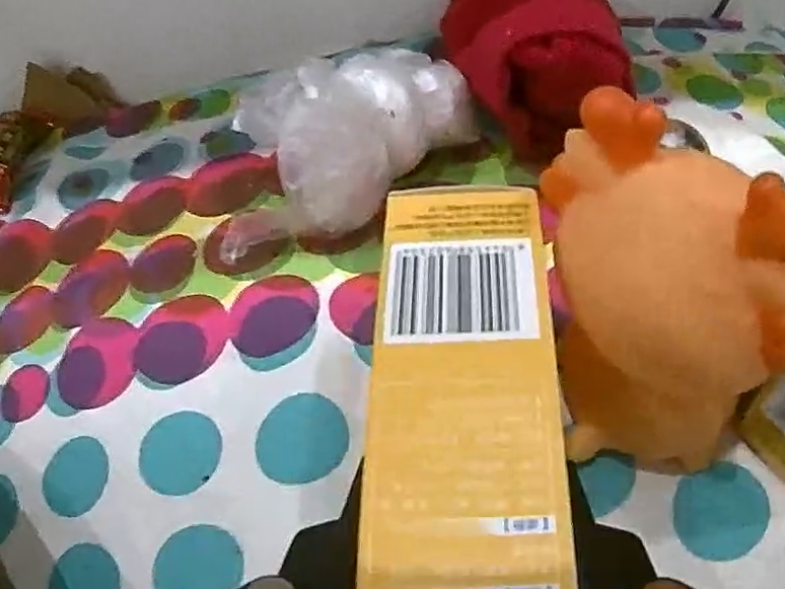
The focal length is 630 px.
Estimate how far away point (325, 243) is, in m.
0.188
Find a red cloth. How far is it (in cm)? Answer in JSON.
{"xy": [528, 31], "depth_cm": 16.9}
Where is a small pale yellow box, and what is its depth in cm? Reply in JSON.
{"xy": [467, 567], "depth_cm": 7.9}
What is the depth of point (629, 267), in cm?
9.7
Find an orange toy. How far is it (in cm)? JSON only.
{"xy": [681, 255], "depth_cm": 9.2}
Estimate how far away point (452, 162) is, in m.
0.207
